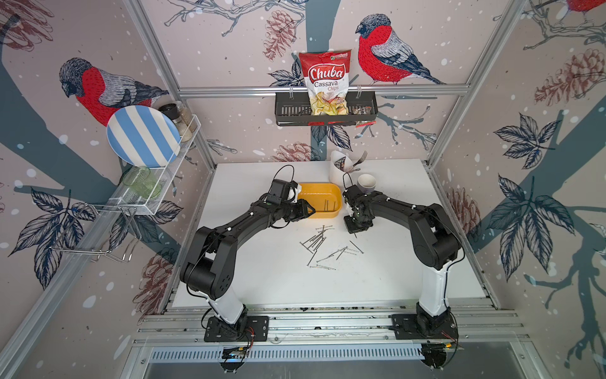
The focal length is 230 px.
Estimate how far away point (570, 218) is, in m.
0.610
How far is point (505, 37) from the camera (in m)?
0.787
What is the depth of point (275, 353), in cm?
71.1
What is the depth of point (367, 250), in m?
0.933
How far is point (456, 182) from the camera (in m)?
1.081
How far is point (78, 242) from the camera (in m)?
0.561
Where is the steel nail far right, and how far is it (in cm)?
(350, 241), 95.2 cm
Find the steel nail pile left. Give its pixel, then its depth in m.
(312, 245), 0.942 m
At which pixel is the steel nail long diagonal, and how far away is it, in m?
(338, 250), 0.925 m
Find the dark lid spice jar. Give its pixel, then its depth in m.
(175, 111), 0.804 m
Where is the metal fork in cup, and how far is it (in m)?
(364, 155), 1.068 m
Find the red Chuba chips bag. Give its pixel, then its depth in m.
(326, 74), 0.815 m
